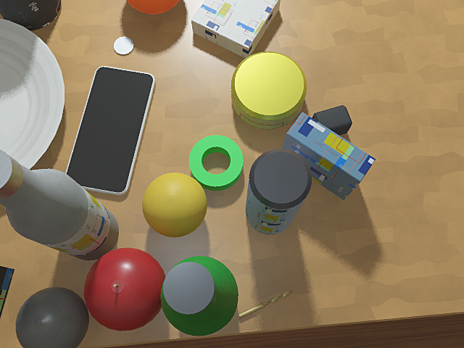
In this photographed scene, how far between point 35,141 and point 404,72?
1.429 ft

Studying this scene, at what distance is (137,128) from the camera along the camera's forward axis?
0.552 m

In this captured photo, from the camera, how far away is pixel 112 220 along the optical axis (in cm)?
50.4

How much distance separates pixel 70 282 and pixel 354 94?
38.2 centimetres

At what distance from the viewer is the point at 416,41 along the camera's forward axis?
593mm

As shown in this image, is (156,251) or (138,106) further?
(138,106)

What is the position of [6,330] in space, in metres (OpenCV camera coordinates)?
(-0.231, 0.161, 0.498)

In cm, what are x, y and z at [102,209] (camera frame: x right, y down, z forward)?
(-12.5, 3.5, 46.9)

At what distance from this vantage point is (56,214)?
0.372 meters

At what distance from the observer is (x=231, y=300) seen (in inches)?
14.14

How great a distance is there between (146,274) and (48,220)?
117mm

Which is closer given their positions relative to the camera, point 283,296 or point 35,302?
point 35,302

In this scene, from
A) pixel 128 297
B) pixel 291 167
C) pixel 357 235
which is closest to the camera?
pixel 291 167

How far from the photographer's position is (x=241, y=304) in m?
0.504

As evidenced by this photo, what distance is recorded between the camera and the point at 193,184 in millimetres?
485

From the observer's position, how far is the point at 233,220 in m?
0.530

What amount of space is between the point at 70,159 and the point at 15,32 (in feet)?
0.565

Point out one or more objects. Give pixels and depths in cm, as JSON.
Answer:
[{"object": "bottle", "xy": [56, 211], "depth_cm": 37.0}, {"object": "coin", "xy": [123, 46], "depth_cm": 59.0}]
